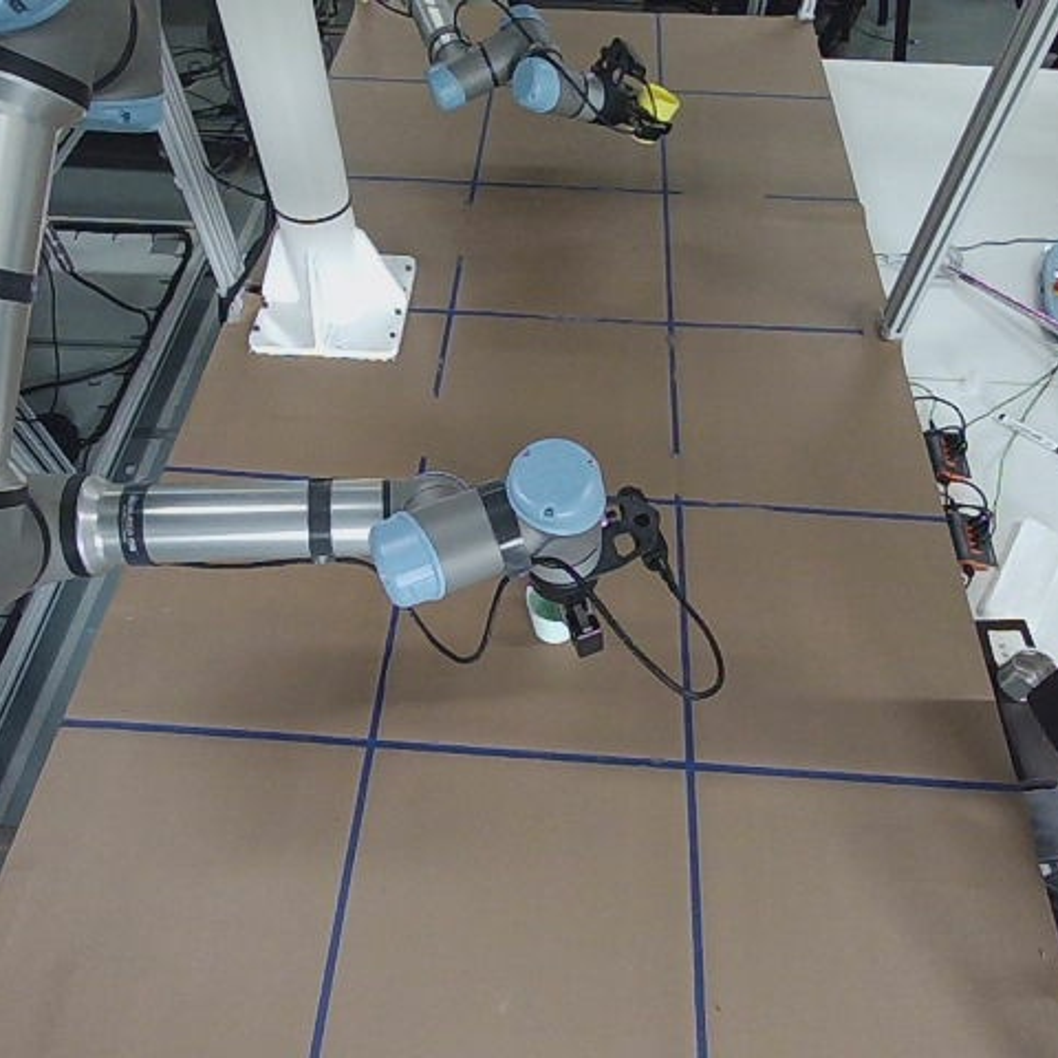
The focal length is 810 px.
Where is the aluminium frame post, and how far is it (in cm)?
(1034, 38), 101.6 cm
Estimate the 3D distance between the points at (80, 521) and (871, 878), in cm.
91.2
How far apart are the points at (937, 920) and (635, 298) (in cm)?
107.5
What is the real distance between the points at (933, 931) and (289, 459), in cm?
106.1
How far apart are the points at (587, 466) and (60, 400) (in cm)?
217.3
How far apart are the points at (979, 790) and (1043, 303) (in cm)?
110.1
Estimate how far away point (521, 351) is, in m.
1.42
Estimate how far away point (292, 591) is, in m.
1.15
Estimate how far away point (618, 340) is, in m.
1.44
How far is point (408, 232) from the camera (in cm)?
161.9
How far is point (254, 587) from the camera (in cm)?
115.3
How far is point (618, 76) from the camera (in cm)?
137.0
